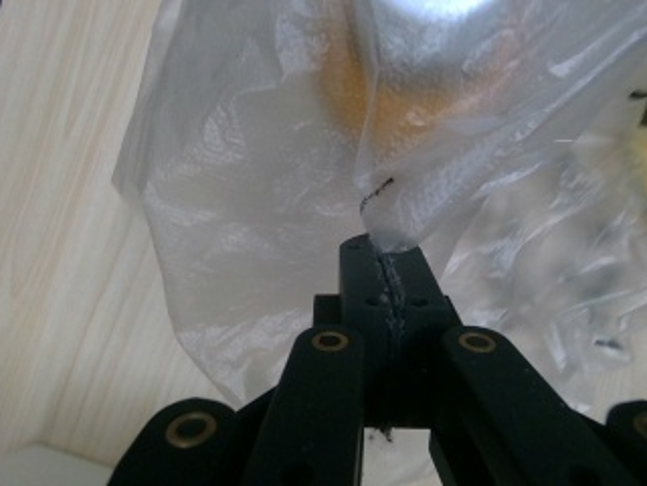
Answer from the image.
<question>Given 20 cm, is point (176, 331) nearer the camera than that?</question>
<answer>No.</answer>
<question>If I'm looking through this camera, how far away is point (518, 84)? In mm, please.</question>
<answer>It's roughly 143 mm from the lens.</answer>
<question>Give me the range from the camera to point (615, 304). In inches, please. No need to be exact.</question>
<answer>Roughly 8 in.</answer>
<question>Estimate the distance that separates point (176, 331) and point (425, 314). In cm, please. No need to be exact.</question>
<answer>Roughly 19 cm.</answer>
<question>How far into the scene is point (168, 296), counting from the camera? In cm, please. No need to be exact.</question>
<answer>Estimated at 24 cm.</answer>
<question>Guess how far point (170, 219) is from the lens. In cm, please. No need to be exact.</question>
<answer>That's 22 cm.</answer>
